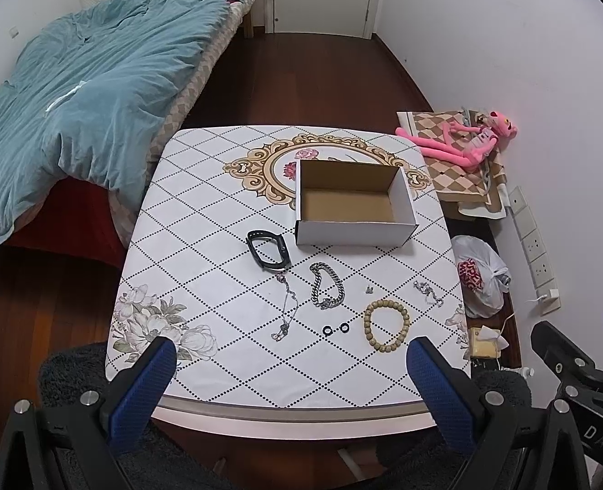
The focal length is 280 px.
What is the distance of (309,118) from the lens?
129.5cm

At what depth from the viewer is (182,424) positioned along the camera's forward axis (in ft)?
0.971

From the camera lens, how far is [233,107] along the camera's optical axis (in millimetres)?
1316

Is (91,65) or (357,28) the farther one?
(357,28)

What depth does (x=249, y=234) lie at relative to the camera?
427 millimetres

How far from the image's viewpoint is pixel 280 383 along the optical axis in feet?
1.117

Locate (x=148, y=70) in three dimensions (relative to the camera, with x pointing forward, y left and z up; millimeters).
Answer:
(490, 351, 416)

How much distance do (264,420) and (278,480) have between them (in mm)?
508

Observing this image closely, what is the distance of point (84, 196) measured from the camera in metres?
0.463

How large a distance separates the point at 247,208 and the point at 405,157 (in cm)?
35.4

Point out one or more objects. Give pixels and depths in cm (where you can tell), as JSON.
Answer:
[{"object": "patterned table", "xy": [206, 221], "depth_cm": 45.3}, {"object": "small stud", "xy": [368, 289], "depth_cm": 41.1}, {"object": "silver chain bracelet", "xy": [325, 286]}, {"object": "thin necklace", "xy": [286, 312]}, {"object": "blue duvet", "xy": [74, 98], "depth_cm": 36.9}, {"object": "black band", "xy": [268, 249]}]

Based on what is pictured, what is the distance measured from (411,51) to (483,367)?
1796mm

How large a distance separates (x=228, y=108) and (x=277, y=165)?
1.025 metres

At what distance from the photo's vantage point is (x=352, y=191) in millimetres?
496

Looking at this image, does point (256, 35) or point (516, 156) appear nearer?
point (516, 156)

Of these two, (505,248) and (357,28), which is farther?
(357,28)

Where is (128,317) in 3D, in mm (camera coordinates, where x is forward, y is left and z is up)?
(363, 267, -110)

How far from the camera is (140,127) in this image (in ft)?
1.476
